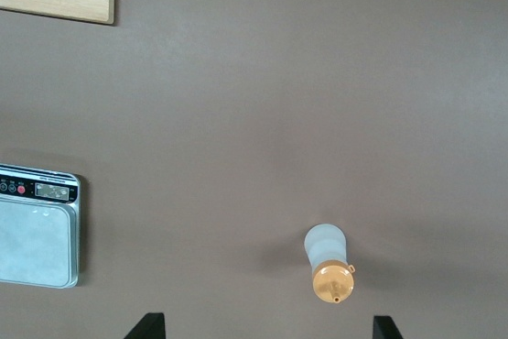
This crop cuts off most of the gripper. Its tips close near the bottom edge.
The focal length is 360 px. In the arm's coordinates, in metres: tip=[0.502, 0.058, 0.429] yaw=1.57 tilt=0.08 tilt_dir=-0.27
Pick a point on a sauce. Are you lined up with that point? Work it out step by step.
Sauce: pixel (328, 264)
Going straight down, the gripper lands at: (291, 180)
Gap right in the picture ≈ 0.051 m
Gap up in the picture ≈ -0.088 m
Picture right, in the arm's axes = (cos(yaw), sin(yaw)) = (cos(1.57), sin(1.57)) = (0.001, 1.000)
Picture up, in the arm's axes = (-sin(yaw), cos(yaw)) = (-1.000, 0.001)
Move = gap right × picture right + gap up × picture up = 0.051 × (0.001, 1.000) + (-0.088) × (-1.000, 0.001) = (0.088, 0.051) m
Target = tip + move = (0.502, 0.058) + (0.088, 0.051) = (0.590, 0.109) m
Distance to move = √(0.088² + 0.051²) = 0.102 m
Lined up (within 0.02 m)? 0.102 ≥ 0.02, so no
